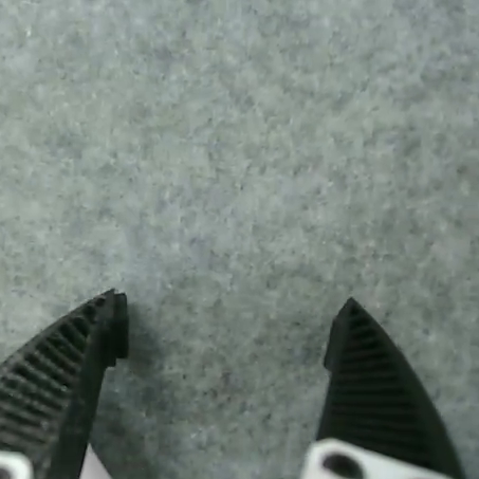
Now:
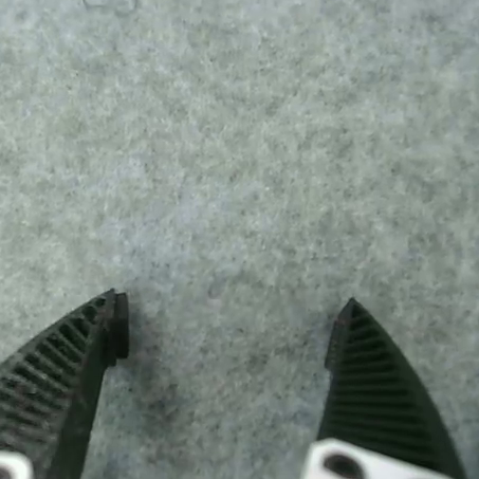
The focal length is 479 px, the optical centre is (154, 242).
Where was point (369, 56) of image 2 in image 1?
[445, 56]
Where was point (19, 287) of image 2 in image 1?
[77, 271]
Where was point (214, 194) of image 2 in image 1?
[279, 187]
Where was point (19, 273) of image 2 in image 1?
[78, 257]
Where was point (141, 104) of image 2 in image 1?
[208, 92]
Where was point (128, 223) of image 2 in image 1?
[190, 213]
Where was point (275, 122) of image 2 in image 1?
[345, 117]
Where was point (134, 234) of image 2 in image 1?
[196, 224]
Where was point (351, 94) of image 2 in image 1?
[425, 93]
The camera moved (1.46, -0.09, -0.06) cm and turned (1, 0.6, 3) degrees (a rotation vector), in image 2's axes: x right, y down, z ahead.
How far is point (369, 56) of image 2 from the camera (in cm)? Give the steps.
Same point in image 1: (445, 56)
Lens distortion: small
With the camera's turn undone = (445, 56) rotated by (-1, -0.6, -3) degrees = (426, 52)
Shift in x = 426 − 369 = 57 px
Pixels from centre = 426 − 154 = 272 px
Depth = (focal length × move right − pixels from centre × move ahead) ÷ shift = (479 × 1.46 − 272 × (-0.06)) ÷ 57 = (699.34 − (-16.32)) ÷ 57 = 715.66 ÷ 57 = 12.6 cm
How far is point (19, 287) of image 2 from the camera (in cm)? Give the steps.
Same point in image 1: (77, 271)
Lens distortion: small
With the camera's turn undone = (77, 271) rotated by (-1, -0.6, -3) degrees = (74, 284)
Shift in x = 74 − 19 = 55 px
Pixels from centre = 74 − 154 = -80 px
Depth = (focal length × move right − pixels from centre × move ahead) ÷ shift = (479 × 1.46 − (-80) × (-0.06)) ÷ 55 = (699.34 − 4.8) ÷ 55 = 694.54 ÷ 55 = 12.6 cm
